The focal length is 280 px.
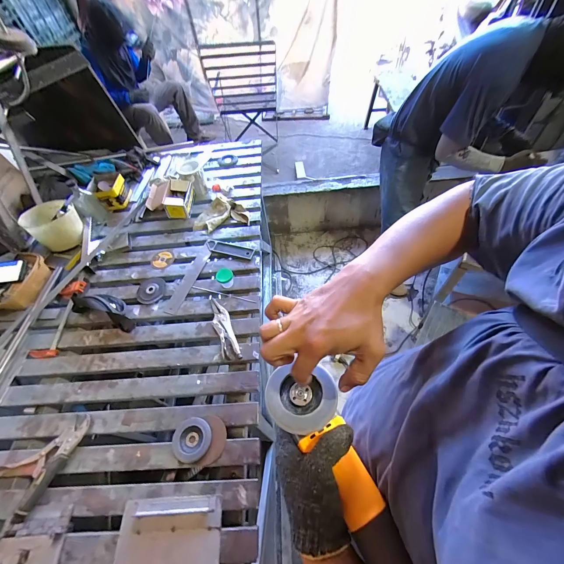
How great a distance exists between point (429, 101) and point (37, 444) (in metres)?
1.633

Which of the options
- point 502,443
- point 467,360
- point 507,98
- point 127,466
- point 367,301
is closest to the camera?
point 502,443

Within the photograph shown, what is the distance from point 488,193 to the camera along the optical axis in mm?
341

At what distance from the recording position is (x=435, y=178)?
1665mm

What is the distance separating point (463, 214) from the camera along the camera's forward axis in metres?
0.361

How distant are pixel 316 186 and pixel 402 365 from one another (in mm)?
1661

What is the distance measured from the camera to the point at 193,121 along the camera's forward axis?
240.0 centimetres

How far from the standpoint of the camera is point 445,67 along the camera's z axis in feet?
2.984

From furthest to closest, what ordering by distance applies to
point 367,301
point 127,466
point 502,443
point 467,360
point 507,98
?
point 507,98
point 127,466
point 367,301
point 467,360
point 502,443

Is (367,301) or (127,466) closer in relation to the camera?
(367,301)

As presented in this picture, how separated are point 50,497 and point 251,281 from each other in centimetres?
67.6

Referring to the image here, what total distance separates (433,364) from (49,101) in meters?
1.597

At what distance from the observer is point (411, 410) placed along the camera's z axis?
30.6cm

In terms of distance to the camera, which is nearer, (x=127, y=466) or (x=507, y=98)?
(x=127, y=466)

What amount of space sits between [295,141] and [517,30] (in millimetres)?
1778

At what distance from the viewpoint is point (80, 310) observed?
0.838 meters

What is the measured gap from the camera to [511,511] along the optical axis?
0.612ft

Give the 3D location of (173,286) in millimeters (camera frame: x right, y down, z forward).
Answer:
(-352, 13, 891)

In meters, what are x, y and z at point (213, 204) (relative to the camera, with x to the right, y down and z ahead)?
(-0.268, -0.304, 1.076)

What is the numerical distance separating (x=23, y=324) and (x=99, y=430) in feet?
1.446

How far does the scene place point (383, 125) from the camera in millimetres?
1238

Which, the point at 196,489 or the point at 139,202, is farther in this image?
the point at 139,202

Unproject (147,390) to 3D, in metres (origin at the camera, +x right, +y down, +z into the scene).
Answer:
(-0.340, 0.275, 0.697)
